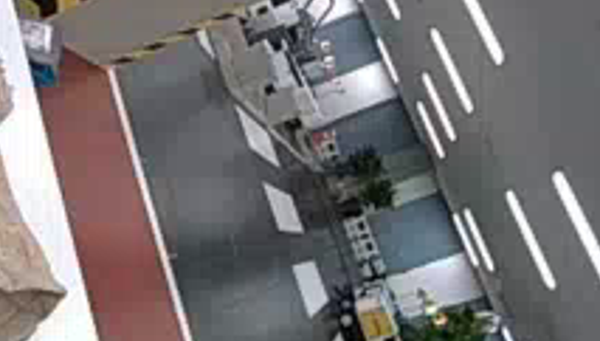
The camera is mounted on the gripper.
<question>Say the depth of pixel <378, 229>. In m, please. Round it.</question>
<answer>14.40 m</answer>
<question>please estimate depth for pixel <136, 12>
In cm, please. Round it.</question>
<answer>256 cm</answer>
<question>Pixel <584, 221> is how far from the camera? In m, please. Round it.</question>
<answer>5.99 m</answer>
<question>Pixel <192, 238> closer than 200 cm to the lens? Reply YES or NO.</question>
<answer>NO</answer>
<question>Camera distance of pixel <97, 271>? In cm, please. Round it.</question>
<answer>223 cm</answer>
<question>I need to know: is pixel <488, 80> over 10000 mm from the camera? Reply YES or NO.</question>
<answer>NO</answer>
